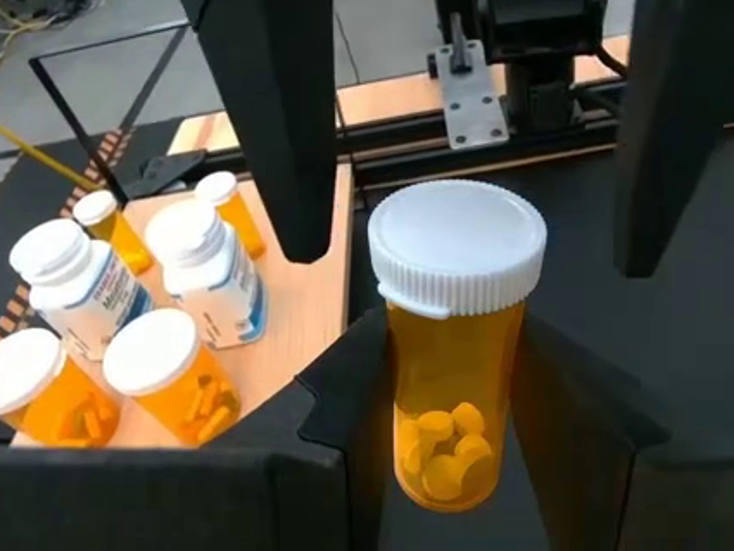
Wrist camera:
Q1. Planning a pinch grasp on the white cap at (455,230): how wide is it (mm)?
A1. 24 mm.

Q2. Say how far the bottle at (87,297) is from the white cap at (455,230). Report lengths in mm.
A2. 298 mm.

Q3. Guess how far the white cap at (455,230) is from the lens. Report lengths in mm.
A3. 79 mm.

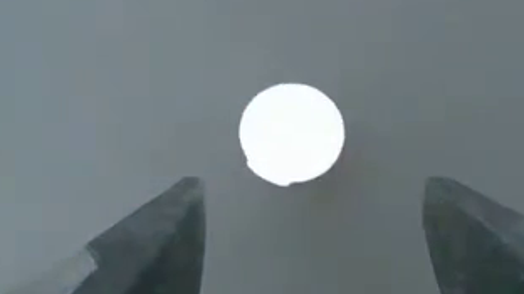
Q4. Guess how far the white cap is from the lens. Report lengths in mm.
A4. 150 mm.

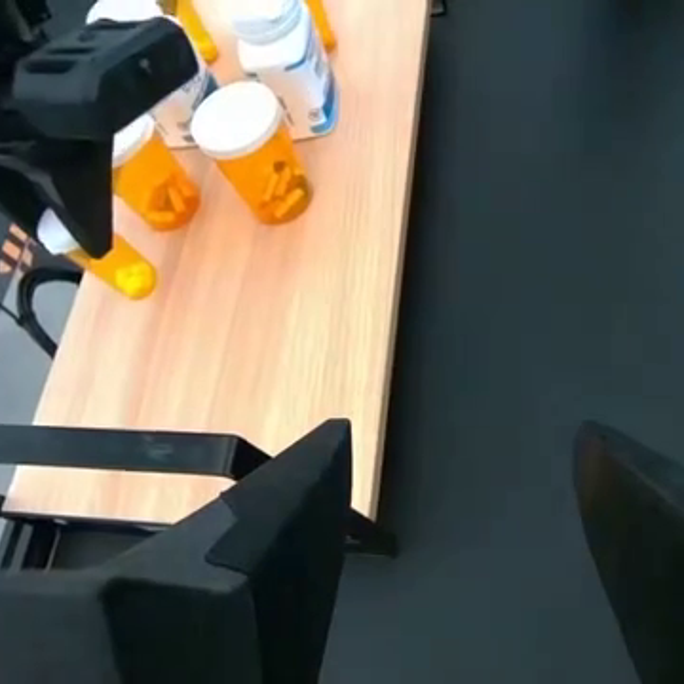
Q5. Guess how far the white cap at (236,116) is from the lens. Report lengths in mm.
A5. 303 mm.

